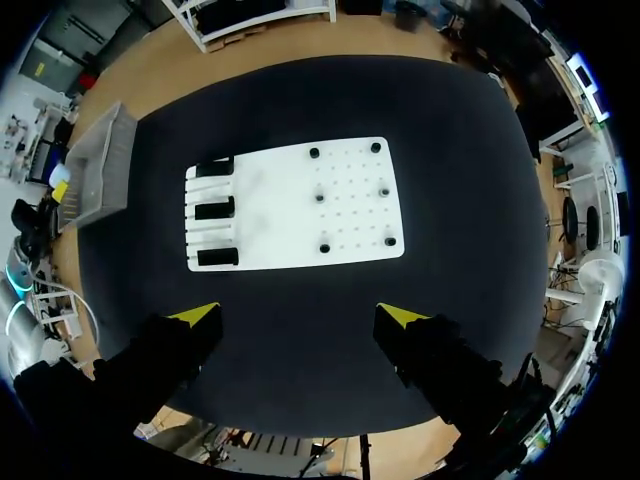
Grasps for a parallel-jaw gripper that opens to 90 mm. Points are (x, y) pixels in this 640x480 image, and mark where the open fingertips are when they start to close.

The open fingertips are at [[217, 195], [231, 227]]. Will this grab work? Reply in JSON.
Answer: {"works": true}

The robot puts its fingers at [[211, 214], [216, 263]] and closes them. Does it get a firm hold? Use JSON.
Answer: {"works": false, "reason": "finger_hits_object"}

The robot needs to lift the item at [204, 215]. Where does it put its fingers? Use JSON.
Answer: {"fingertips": [[221, 195], [222, 227]]}

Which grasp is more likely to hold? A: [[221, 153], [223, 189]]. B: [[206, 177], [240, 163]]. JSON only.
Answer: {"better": "A", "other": "finger_hits_object"}

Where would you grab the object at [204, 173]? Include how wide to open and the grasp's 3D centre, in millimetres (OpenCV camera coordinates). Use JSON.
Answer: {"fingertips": [[218, 185], [219, 157]], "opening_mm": 41, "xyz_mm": [-122, -87, 269]}

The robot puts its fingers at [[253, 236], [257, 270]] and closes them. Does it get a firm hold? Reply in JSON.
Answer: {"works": false, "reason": "slips"}

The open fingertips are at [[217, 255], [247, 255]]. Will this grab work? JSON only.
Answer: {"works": false, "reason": "finger_hits_object"}

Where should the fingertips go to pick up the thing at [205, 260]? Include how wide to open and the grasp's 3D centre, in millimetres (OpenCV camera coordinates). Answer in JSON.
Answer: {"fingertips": [[222, 240], [225, 272]], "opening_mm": 42, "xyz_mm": [-108, 30, 261]}

